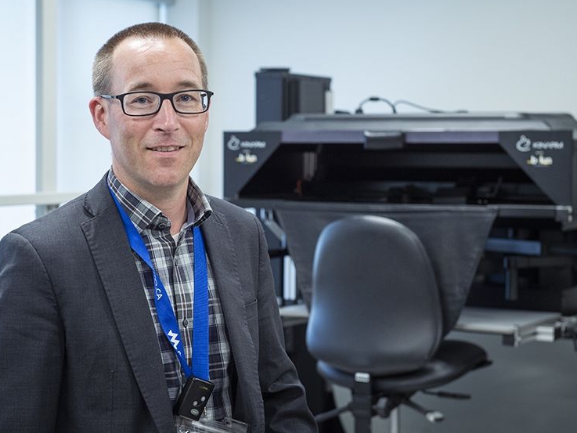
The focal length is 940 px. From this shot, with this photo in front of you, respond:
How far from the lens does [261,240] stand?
1514mm

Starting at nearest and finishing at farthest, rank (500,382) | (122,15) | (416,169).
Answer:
(416,169) → (500,382) → (122,15)

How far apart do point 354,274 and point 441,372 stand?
0.40m

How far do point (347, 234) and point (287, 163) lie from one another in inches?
29.7

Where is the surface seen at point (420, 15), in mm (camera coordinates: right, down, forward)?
(609, -926, 4343)

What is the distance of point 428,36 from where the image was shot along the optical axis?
170 inches

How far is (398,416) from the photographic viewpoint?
10.4 feet

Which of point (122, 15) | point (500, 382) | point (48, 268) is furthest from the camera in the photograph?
point (122, 15)

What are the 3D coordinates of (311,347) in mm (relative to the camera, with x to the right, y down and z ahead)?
(68, 390, 2817)

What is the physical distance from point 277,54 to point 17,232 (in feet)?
12.2

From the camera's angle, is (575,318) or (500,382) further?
(500,382)

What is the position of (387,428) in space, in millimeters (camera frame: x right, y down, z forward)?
(456, 974, 4330)

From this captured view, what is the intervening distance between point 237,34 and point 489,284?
2.39m

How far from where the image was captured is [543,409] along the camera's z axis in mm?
3996

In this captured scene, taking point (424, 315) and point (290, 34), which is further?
point (290, 34)

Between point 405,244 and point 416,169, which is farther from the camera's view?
point 416,169

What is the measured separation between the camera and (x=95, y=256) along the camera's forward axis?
4.11 feet

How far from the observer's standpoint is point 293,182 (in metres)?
3.48

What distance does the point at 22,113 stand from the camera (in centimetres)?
454

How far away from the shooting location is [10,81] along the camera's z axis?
4.47 m

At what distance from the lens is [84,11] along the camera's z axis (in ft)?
15.9

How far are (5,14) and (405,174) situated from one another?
2189mm

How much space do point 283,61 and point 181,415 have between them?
12.2 feet
